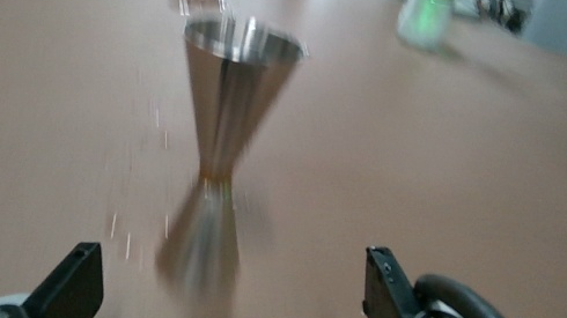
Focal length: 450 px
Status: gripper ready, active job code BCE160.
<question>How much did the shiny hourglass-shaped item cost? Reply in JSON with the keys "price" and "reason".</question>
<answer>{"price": null, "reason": "The price can't be told from the photo."}</answer>
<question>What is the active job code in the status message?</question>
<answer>BCE160</answer>
<question>How far back from the lens is the jigger seen at (226, 152), in mm?</question>
<answer>233</answer>
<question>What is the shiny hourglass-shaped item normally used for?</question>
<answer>Measuring drinks</answer>
<question>Sideways, where's the jigger seen at (226, 152) compared to the fingertips, in mm? Positive means right.</question>
<answer>-9</answer>
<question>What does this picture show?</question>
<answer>A blurry view of a shiny metal double-ended measuring cup on a plain brownish surface, with black gripper fingers at the bottom edge and a pale object with a green glow in the background.</answer>
